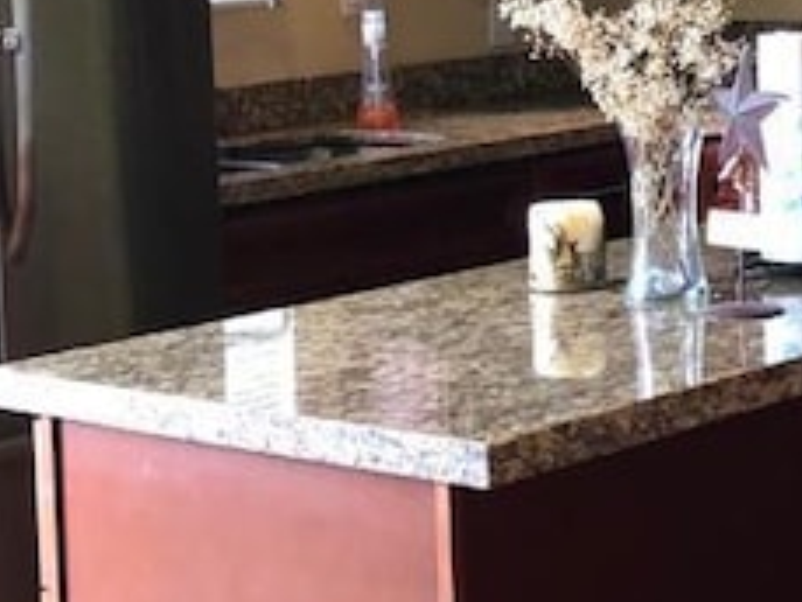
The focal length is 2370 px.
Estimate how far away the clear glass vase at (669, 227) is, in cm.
261.3
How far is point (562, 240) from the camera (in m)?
2.693
